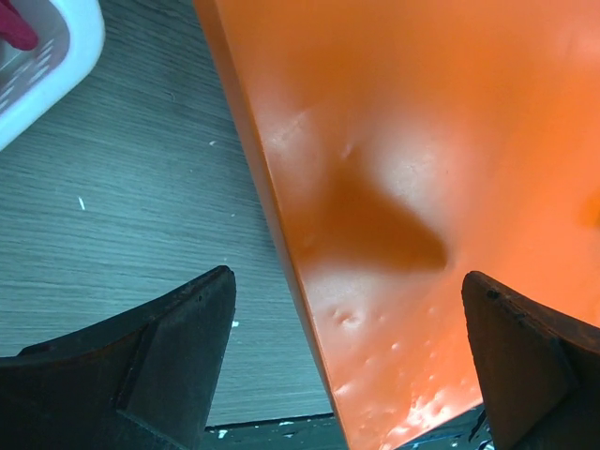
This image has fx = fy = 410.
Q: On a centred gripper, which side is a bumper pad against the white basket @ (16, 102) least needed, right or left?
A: right
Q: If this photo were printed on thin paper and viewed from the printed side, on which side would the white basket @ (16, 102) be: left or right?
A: left
